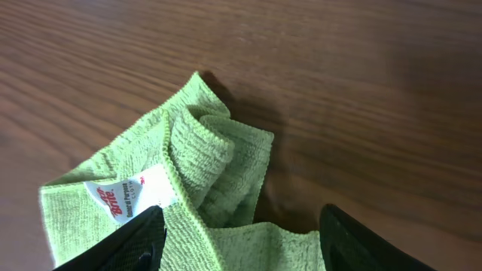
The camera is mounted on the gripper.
You're trying to reach the cloth located at (209, 150). Move left or right? left
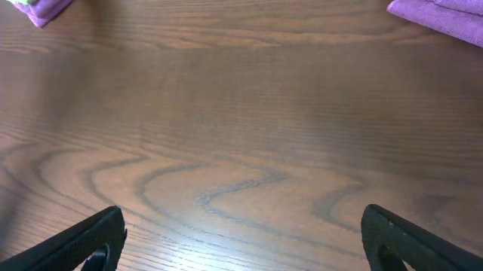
You're trying to reach the cloth located at (458, 23). Move left or right? right
